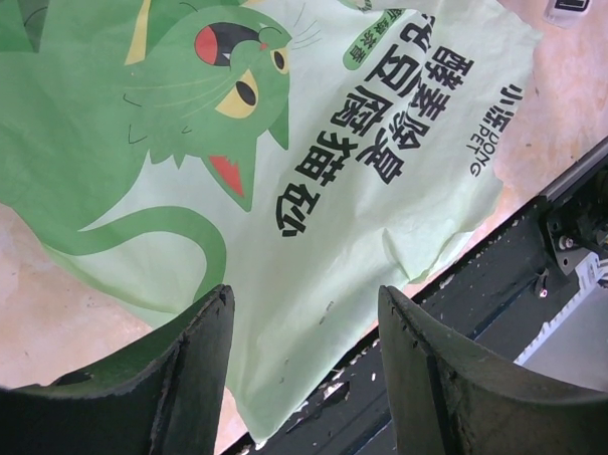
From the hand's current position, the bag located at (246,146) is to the left.
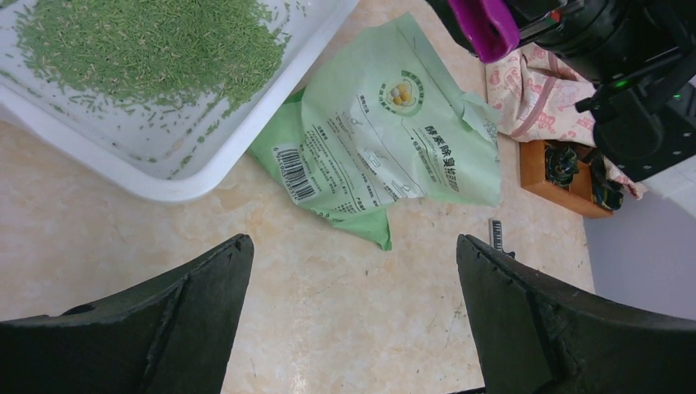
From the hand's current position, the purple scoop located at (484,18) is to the right.
